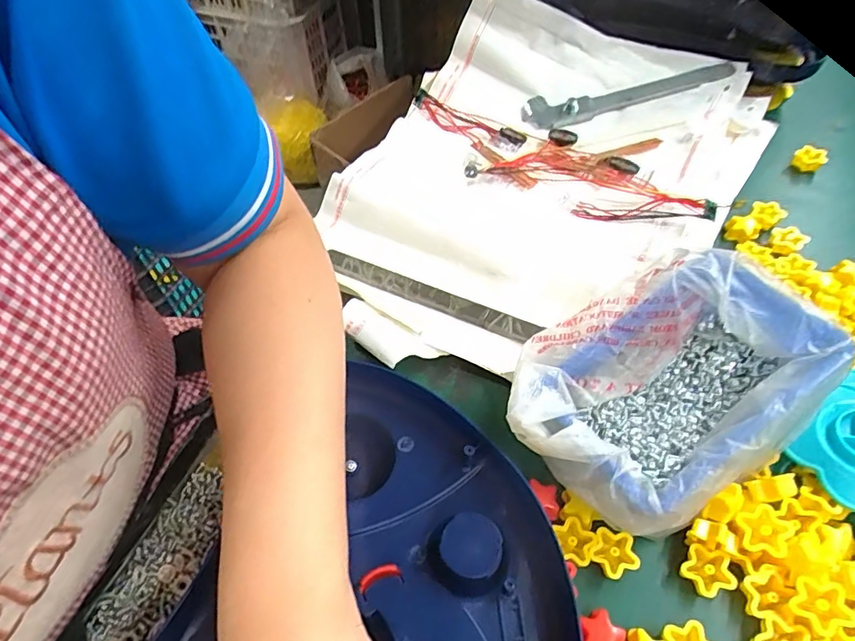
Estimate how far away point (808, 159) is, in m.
0.51
